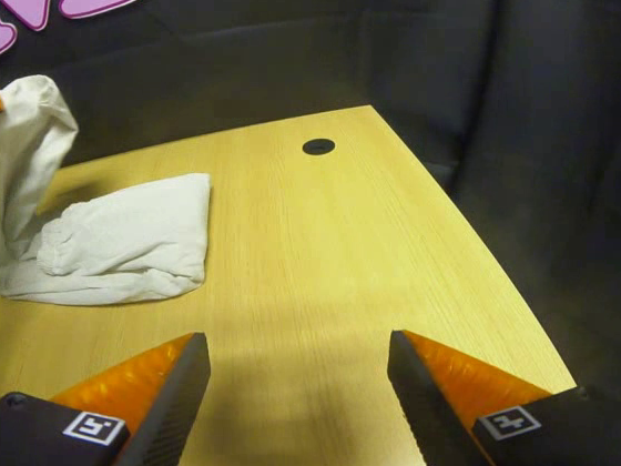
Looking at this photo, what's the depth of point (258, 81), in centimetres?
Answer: 57.9 cm or so.
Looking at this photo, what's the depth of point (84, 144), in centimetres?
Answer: 60.2 cm or so.
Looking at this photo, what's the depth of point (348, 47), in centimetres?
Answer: 54.7 cm or so.
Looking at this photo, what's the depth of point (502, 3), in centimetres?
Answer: 44.1 cm or so.
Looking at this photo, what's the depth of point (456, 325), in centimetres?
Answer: 31.2 cm or so.
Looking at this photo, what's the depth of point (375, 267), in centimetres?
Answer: 38.1 cm or so.
